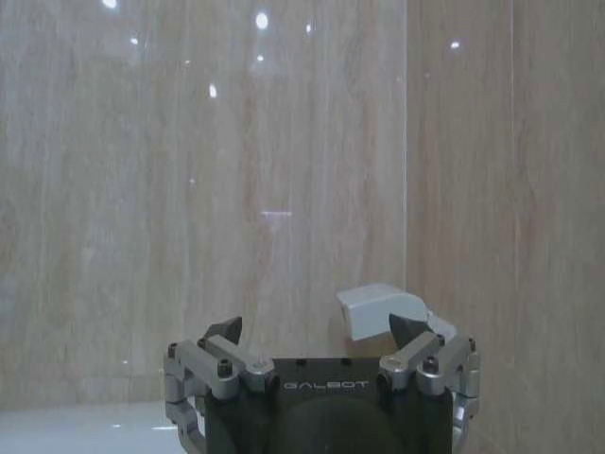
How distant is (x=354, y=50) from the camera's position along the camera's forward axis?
519 millimetres

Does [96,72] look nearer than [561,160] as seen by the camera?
No

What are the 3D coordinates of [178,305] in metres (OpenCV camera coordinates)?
(-0.184, 0.072, 0.441)

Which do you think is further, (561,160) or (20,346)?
(20,346)

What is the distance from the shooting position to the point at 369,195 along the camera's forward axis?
495mm

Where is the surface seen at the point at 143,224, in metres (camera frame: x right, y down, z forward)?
(-0.239, -0.015, 0.447)

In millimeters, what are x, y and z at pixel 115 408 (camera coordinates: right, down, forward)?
(-263, 175, 422)

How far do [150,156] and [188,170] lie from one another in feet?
0.191

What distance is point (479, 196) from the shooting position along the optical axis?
15.31 inches

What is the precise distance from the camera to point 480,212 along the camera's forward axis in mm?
386

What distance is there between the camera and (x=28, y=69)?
1.474 feet

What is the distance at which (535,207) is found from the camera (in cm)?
30.7

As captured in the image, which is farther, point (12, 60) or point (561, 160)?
point (12, 60)

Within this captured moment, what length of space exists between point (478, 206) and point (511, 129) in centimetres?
8.0

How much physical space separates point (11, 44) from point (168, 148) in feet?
0.829

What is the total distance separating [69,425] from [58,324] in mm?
103

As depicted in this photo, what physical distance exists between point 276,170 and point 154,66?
0.227 meters

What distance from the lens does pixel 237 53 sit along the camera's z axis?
0.494 meters

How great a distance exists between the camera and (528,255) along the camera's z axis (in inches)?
12.40

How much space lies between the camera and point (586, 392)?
25.7cm

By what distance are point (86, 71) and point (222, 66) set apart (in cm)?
20.3
